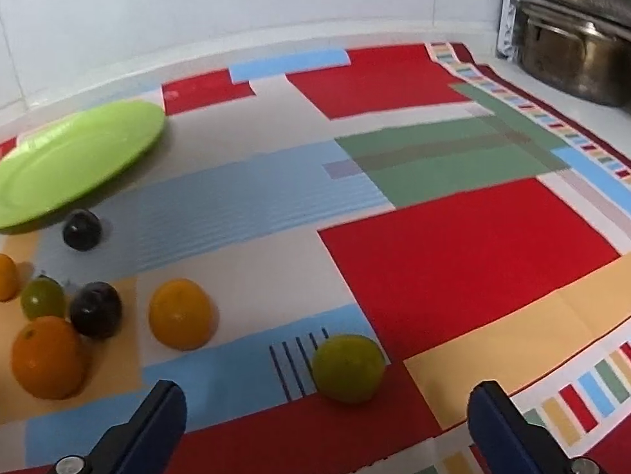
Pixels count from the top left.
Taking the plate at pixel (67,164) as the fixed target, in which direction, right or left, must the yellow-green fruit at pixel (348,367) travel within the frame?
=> left
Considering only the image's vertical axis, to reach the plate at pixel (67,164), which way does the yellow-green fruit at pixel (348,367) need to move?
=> up
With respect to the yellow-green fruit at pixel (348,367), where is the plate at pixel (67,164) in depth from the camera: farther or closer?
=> farther
